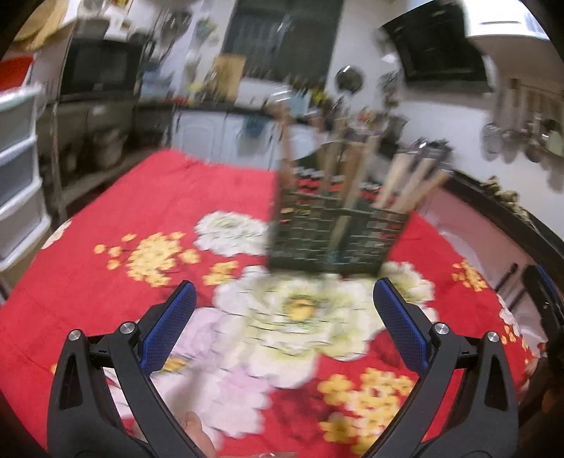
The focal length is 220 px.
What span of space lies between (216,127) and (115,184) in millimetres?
1318

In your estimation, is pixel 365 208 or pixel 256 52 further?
pixel 256 52

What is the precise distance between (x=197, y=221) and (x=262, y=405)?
0.275 metres

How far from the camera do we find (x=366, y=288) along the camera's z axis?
0.268m

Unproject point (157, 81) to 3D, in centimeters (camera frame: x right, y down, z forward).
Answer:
(-84.1, -96.7, 105.9)

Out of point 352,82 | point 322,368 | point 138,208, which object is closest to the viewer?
point 322,368

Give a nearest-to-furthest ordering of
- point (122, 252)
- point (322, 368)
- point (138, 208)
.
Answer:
point (322, 368) → point (122, 252) → point (138, 208)

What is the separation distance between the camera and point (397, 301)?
0.279ft

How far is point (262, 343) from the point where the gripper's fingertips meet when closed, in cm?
9.1

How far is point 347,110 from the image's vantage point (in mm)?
1951

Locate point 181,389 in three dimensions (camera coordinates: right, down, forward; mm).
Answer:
(-77, 127, 117)

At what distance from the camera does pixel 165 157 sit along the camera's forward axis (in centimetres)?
53.7

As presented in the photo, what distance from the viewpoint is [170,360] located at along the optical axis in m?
0.137

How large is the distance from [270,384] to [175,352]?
0.275ft

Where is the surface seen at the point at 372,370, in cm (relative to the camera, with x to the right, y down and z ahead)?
(8.9, 14.3, 16.3)

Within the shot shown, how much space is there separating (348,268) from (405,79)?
1792 millimetres

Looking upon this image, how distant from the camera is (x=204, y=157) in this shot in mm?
1627

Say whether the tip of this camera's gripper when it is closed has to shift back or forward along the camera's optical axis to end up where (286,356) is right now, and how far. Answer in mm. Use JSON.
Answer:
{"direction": "forward", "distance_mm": 40}

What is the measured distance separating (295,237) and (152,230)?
0.691 ft

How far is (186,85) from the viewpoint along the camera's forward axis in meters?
1.621

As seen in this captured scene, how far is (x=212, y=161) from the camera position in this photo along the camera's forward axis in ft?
5.424

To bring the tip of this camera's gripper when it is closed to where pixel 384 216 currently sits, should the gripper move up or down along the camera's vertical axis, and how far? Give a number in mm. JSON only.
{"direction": "up", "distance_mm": 44}

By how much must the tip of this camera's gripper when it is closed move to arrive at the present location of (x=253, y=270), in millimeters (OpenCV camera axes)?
(-34, 23, 133)

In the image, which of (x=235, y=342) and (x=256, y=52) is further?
(x=256, y=52)

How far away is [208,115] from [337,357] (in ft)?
5.666

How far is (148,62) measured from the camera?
0.981 m

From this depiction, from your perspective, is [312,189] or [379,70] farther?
[379,70]
